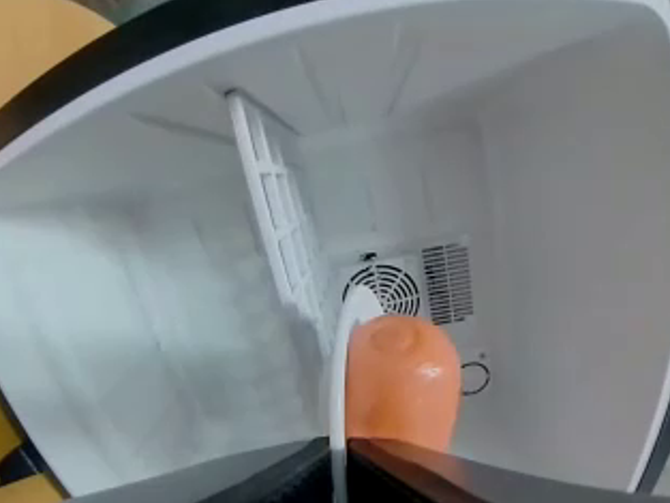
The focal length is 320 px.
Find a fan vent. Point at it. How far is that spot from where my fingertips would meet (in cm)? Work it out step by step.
Where the fingertips would meet: at (359, 428), depth ≈ 11.0 cm
Fan vent: at (394, 287), depth ≈ 32.3 cm
Forward = object depth − fingertip depth = 32.3 − 11.0 = 21.3 cm
Right of the fingertips ≈ 5.0 cm
Down from the fingertips ≈ -4.5 cm
Straight-line distance = √(forward² + right² + down²) = √(21.3² + 5.0² + (-4.5)²) = 22.3 cm
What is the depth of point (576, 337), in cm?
19.9
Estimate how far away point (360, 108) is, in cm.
20.9
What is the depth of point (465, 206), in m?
0.300
